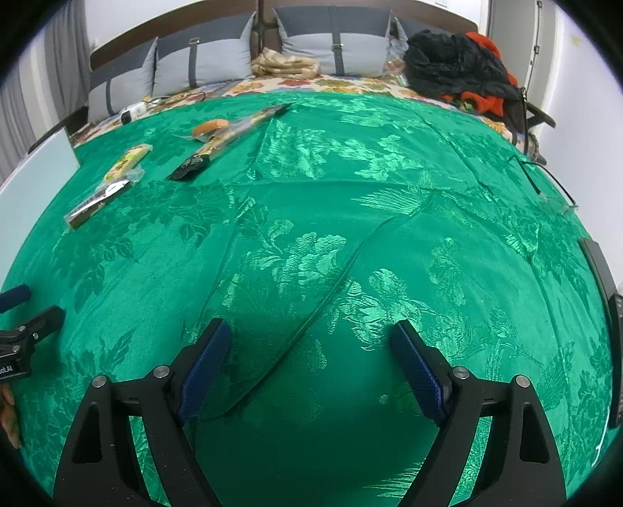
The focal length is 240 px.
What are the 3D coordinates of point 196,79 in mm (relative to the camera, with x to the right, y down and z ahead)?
(-549, -872, 841)

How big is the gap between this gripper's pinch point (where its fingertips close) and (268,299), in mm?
27

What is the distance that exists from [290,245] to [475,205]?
17.6 cm

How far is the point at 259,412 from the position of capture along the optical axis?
0.09m

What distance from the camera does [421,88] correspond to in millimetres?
764

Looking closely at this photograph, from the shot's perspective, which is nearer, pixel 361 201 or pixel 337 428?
pixel 337 428

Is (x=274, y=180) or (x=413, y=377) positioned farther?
(x=274, y=180)

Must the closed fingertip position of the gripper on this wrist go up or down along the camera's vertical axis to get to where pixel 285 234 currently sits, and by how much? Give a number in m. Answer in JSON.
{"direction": "up", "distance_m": 0.052}

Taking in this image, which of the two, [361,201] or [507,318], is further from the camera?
[361,201]

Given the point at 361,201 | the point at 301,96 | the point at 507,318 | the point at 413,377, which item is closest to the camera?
the point at 413,377

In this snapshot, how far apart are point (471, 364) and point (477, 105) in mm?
1056

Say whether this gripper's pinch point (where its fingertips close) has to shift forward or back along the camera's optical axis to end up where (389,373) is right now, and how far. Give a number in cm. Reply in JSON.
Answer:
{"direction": "back", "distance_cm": 2.4}

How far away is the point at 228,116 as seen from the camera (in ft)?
1.05

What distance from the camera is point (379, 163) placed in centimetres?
21.9

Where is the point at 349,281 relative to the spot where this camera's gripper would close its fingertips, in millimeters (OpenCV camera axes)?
(22, -23, 8)

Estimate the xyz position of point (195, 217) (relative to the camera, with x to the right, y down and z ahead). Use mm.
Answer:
(-89, -33, 174)

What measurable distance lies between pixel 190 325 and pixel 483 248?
8.29 inches

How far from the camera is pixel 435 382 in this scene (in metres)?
0.07

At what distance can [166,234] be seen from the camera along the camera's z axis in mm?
164

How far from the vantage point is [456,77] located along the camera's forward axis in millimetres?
667

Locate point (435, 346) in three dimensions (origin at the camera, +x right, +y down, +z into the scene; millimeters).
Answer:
(69, 48, 111)

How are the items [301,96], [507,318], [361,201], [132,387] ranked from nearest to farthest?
[132,387] < [507,318] < [361,201] < [301,96]

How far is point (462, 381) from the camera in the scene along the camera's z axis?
0.06m

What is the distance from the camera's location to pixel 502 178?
0.23 metres

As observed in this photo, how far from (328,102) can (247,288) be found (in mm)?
368

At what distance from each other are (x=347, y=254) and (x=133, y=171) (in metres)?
0.27

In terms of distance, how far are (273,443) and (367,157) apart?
246 mm
